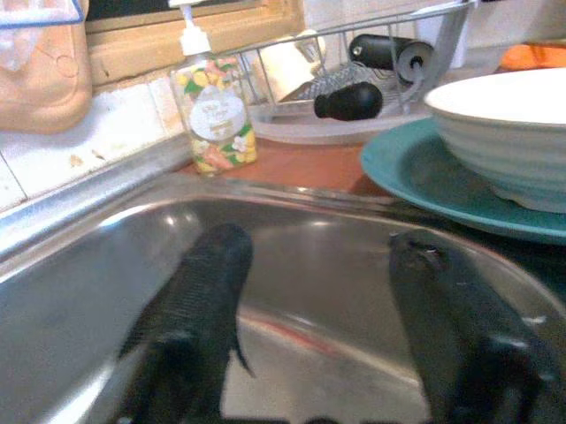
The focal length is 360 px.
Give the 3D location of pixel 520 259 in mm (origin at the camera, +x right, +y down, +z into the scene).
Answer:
(128, 24, 195)

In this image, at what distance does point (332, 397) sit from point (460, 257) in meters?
0.272

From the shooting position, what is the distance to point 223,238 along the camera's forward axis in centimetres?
9.2

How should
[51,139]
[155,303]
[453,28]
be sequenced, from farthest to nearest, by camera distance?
[453,28]
[51,139]
[155,303]

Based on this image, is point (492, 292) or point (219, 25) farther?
point (219, 25)

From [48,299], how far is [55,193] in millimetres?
121

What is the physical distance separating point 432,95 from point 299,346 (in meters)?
0.254

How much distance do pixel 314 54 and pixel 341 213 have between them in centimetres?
30.7

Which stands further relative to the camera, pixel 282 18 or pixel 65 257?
pixel 282 18

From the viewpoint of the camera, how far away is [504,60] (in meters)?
0.394

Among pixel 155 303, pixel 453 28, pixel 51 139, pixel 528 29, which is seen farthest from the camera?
pixel 528 29

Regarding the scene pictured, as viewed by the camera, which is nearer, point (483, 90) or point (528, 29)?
point (483, 90)

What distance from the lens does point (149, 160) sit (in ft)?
1.420

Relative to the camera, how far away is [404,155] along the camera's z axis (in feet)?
0.924

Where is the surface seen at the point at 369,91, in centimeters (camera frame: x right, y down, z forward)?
(9.0, -13.6, 39.1)

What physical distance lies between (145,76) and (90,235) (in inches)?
9.06

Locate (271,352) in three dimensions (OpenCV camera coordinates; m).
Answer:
(-0.016, 0.136, 0.356)

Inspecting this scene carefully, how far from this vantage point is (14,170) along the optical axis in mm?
344

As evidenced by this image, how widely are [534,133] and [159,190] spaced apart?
32.8 centimetres

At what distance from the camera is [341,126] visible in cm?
40.8

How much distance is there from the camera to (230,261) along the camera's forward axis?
82mm

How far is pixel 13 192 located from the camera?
345mm

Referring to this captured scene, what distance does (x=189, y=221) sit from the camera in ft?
1.181
